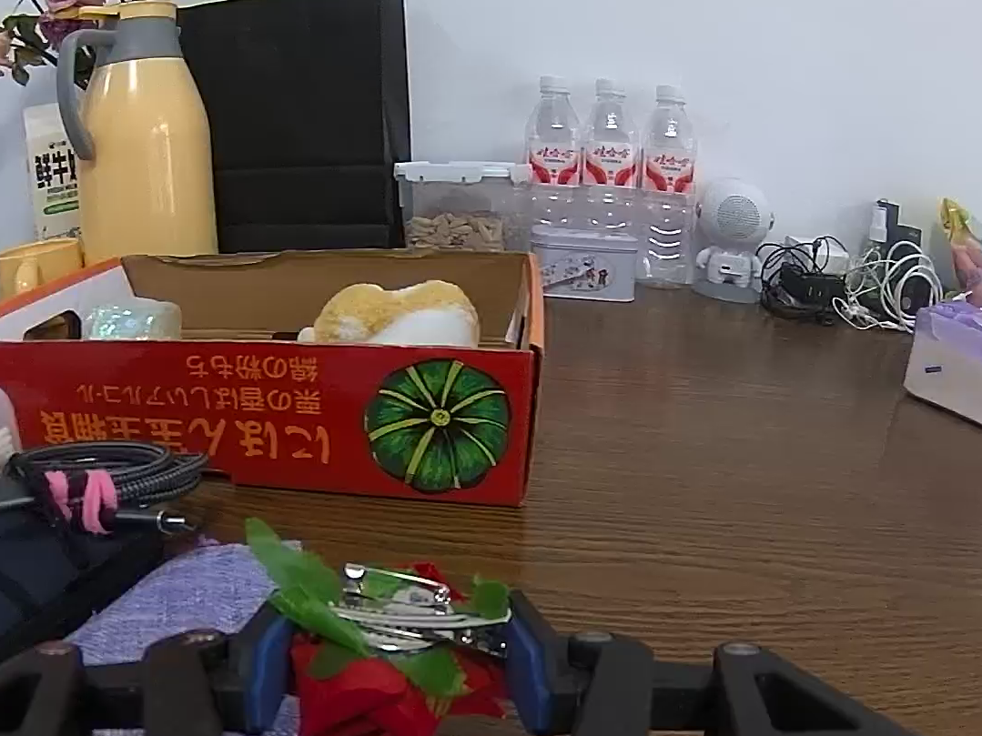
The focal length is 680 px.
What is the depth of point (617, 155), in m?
0.646
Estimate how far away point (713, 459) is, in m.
0.325
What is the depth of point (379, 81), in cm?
60.1
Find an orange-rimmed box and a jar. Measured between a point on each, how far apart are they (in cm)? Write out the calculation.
Orange-rimmed box: pixel (364, 418), depth ≈ 27.9 cm
Jar: pixel (466, 206), depth ≈ 62.5 cm
Gap across the image ≈ 23.5 cm
Depth gap = 62.5 − 27.9 = 34.6 cm
Straight-line distance = √(gap across the image² + depth gap²) = √(23.5² + 34.6²) = 41.8 cm
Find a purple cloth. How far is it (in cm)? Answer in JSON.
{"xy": [217, 587], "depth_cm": 20.6}
